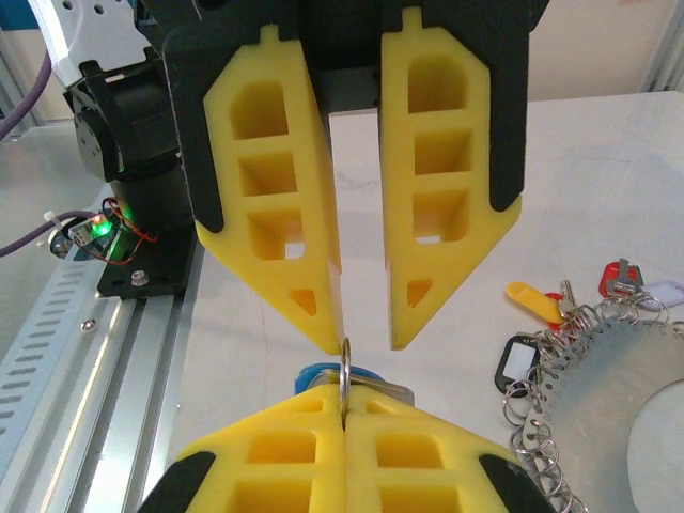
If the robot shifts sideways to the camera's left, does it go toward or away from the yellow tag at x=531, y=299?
away from
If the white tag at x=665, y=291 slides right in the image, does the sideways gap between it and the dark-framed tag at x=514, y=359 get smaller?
no
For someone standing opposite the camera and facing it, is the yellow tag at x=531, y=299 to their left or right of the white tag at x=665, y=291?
right
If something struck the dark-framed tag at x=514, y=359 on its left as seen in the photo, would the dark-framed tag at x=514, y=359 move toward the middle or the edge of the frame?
the edge
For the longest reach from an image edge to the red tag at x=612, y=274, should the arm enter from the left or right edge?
left
